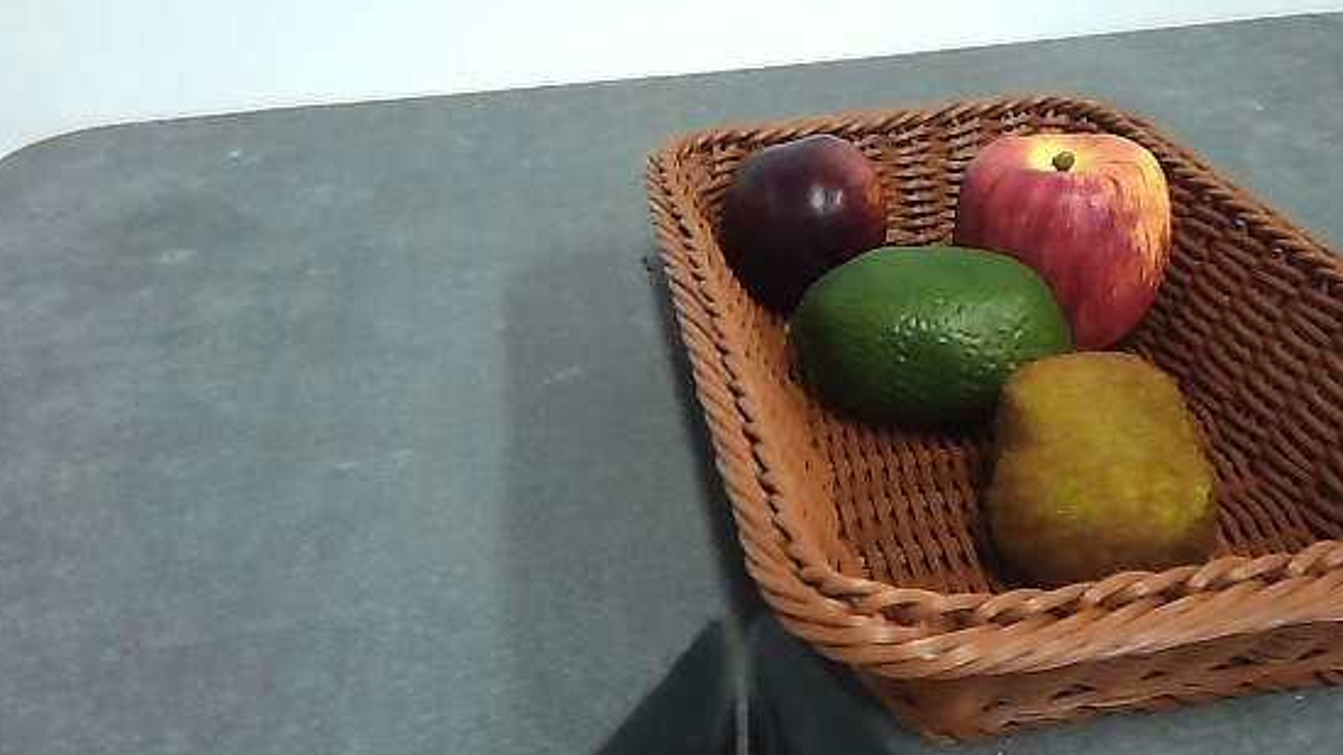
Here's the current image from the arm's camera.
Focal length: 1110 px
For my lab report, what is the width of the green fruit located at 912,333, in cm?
5.3 cm
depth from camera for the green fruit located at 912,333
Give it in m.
0.318 m
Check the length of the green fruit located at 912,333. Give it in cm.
8.3 cm
